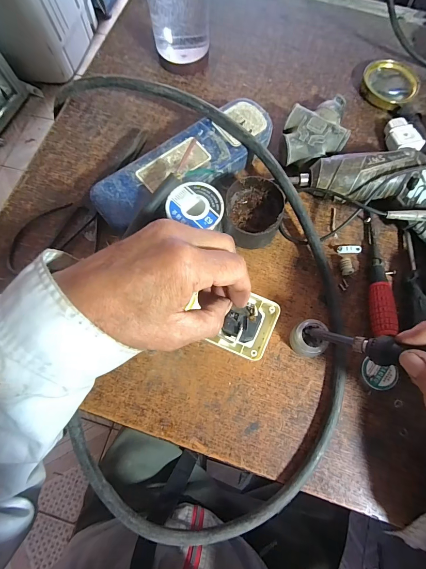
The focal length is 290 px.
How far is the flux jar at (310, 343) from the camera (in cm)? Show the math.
Endpoints: (289, 342), (328, 342)
True span ≈ 3.7 cm
Apparent span = 328 - 289 = 39 px
Depth = focal length · true span / apparent span = 290 · 3.7 / 39 = 27.5 cm
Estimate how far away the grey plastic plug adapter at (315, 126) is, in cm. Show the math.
Endpoints: (297, 103), (297, 166)
True span ≈ 7.1 cm
Apparent span = 166 - 103 = 63 px
Depth = focal length · true span / apparent span = 290 · 7.1 / 63 = 32.7 cm
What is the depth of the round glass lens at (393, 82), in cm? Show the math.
Endpoints: (360, 85), (419, 85)
True span ≈ 7.3 cm
Apparent span = 419 - 360 = 59 px
Depth = focal length · true span / apparent span = 290 · 7.3 / 59 = 35.9 cm
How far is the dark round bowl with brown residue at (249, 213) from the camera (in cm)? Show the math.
Endpoints: (253, 176), (253, 249)
True span ≈ 7.5 cm
Apparent span = 249 - 176 = 73 px
Depth = focal length · true span / apparent span = 290 · 7.5 / 73 = 29.8 cm
